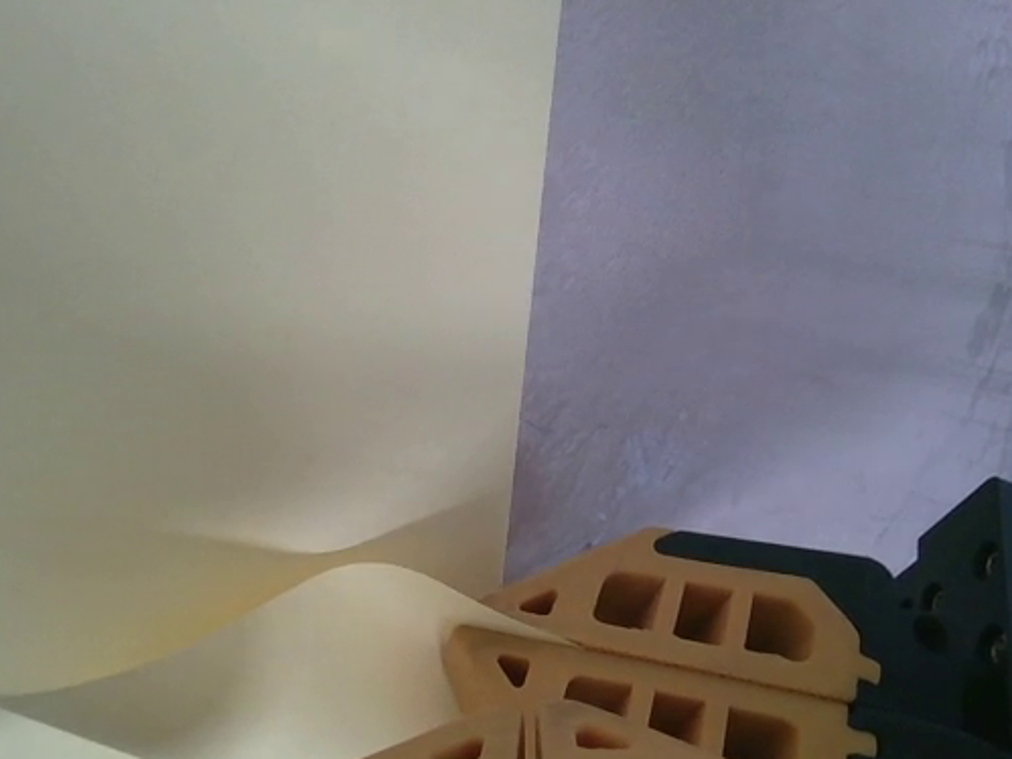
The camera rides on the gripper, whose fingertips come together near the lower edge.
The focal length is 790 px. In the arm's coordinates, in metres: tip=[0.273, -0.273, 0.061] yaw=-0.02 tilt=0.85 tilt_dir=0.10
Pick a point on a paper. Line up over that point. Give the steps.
Paper: pixel (207, 234)
Going straight down, the gripper lands at: (304, 600)
Gap right in the picture: about -0.009 m
Gap up in the picture: about 0.055 m
Picture right, in the arm's axes = (cos(yaw), sin(yaw)) = (cos(-0.02), sin(-0.02)) = (1.000, -0.020)
Picture up, in the arm's axes = (-sin(yaw), cos(yaw)) = (0.020, 1.000)
Move = gap right * picture right + gap up * picture up = -0.009 * (1.000, -0.020) + 0.055 * (0.020, 1.000) = (-0.008, 0.055) m
Goal = tip + move = (0.273, -0.273) + (-0.008, 0.055) = (0.265, -0.218) m
Distance to move = sqrt((-0.008)^2 + 0.055^2) = 0.056 m
Lined up before the move (within 0.02 m)? 0.056 >= 0.02, so no
